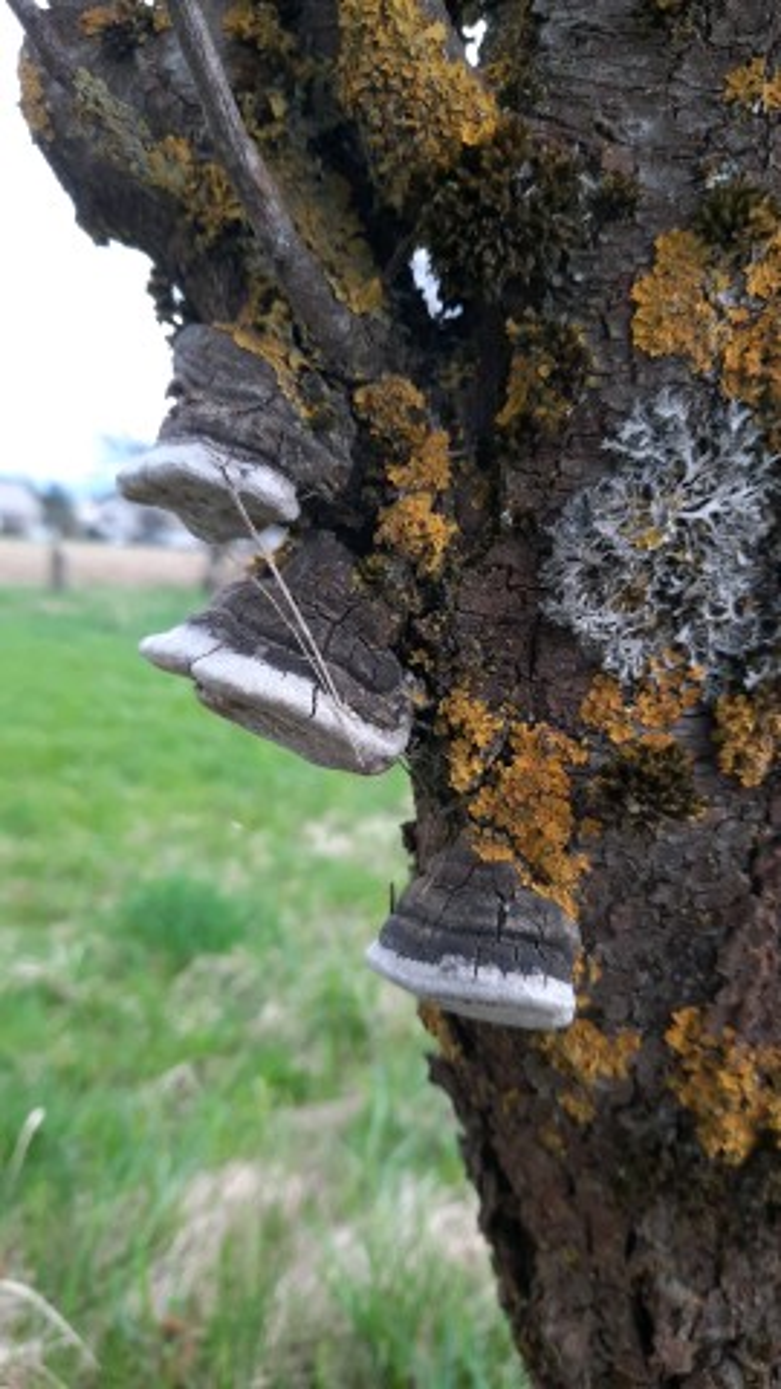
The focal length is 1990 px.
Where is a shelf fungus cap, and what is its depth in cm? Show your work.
Pixel: (290, 678)
Endpoints: (198, 614), (409, 721)
Size in pixels = sqrt((409 - 198)**2 + (721 - 614)**2) = 237 px
Physical size ~ 6.3 cm
Distance from the camera = focal length * physical size / size in pixels = 1990 * 6.3 / 237 = 52.9 cm
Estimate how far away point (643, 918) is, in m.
0.585
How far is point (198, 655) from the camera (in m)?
0.517
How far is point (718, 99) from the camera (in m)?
0.553
